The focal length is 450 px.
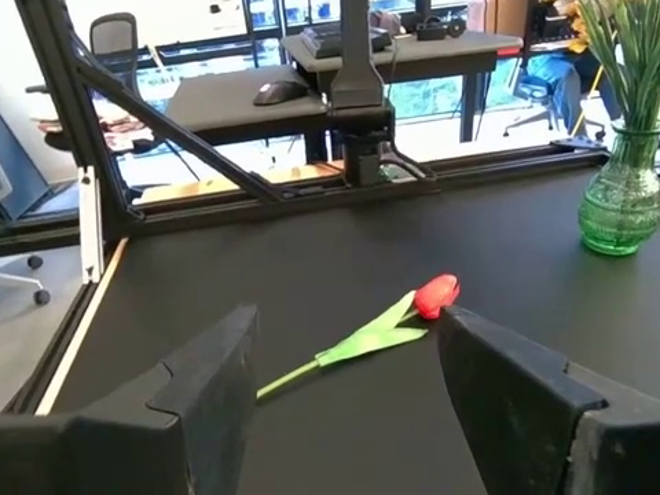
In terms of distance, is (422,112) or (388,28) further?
(422,112)

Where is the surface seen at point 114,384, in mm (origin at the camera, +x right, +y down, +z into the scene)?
(-183, 117, 373)

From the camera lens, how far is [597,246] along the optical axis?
0.486 meters

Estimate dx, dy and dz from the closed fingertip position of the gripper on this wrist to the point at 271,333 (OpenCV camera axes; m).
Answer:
(-0.062, 0.062, 0.306)

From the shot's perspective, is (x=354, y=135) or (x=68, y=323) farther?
(x=354, y=135)

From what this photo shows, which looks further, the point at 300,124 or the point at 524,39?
the point at 524,39

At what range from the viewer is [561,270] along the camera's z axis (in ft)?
1.526

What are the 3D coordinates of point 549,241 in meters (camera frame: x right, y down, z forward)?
(0.250, -0.007, 0.514)

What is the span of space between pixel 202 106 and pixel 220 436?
1.036 m

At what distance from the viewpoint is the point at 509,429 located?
75 mm

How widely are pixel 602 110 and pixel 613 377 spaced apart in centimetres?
320.9

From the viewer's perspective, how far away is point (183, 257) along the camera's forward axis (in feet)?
1.798

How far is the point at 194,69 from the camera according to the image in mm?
2850

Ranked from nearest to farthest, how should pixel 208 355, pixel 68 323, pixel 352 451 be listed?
pixel 208 355, pixel 352 451, pixel 68 323

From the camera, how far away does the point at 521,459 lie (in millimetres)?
72

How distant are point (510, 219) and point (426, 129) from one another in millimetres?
2691

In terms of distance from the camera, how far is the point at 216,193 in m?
0.672

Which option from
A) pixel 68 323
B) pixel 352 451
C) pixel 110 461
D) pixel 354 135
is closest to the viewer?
pixel 110 461

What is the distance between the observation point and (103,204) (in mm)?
584

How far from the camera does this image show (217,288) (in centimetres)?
48.5

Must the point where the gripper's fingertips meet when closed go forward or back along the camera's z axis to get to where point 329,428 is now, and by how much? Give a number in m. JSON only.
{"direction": "forward", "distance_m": 0.211}

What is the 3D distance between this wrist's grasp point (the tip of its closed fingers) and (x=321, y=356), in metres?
0.271

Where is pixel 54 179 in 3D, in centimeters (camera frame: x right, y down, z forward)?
(-196.2, -48.4, 309.9)

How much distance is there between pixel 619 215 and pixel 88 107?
0.610 m

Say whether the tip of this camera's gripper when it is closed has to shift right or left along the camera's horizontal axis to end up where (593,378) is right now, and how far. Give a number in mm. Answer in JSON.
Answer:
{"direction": "right", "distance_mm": 33}

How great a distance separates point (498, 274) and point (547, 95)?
9.773 ft

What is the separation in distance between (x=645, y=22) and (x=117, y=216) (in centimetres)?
61.8
